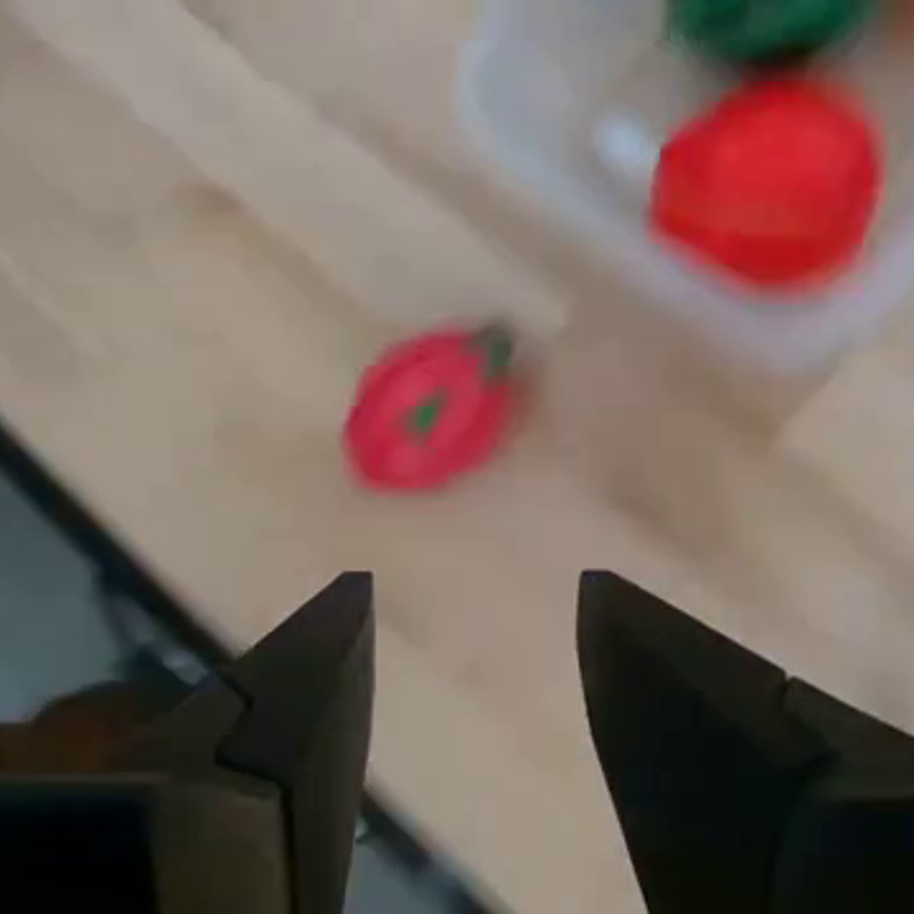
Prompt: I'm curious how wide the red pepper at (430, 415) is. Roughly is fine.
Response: roughly 5 centimetres

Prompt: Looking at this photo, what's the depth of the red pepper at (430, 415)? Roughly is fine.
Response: Estimated at 26 centimetres.

